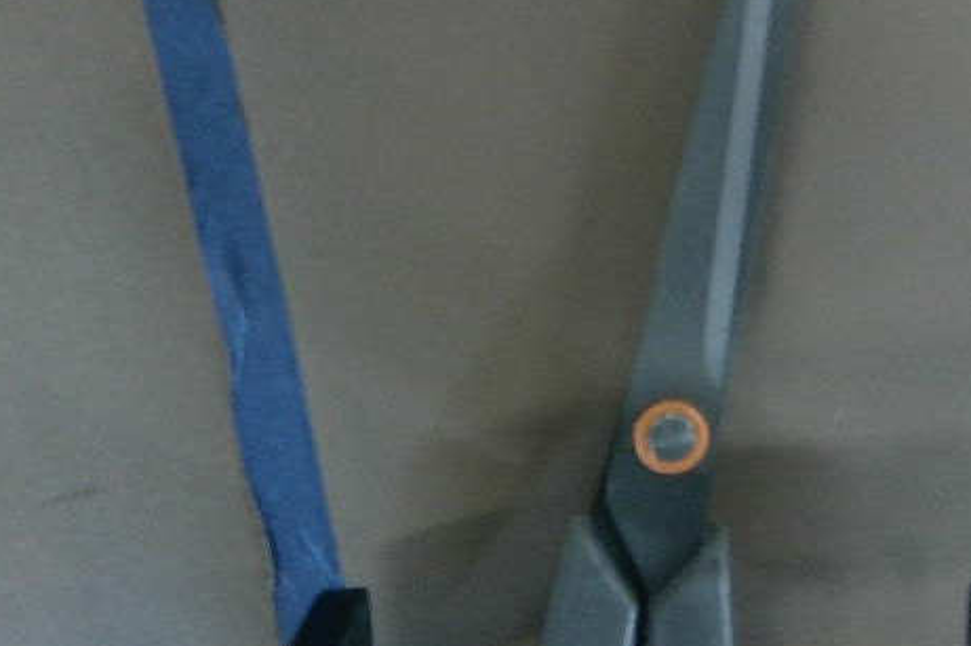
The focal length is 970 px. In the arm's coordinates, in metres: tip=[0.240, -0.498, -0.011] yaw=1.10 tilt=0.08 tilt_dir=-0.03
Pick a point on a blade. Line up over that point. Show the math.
Blade: pixel (654, 510)
Spot straight below the gripper: (662, 609)
Gap right in the picture ~ -0.002 m
Gap up in the picture ~ 0.025 m
Picture right, in the arm's axes = (cos(yaw), sin(yaw)) = (cos(1.10), sin(1.10)) = (0.454, 0.891)
Picture up, in the arm's axes = (-sin(yaw), cos(yaw)) = (-0.891, 0.454)
Move = gap right * picture right + gap up * picture up = -0.002 * (0.454, 0.891) + 0.025 * (-0.891, 0.454) = (-0.023, 0.010) m
New position = tip + move = (0.240, -0.498) + (-0.023, 0.010) = (0.217, -0.488) m
Distance to move = sqrt((-0.023)**2 + 0.010**2) = 0.025 m
Lined up to begin with (within 0.02 m)? 0.025 >= 0.02, so no
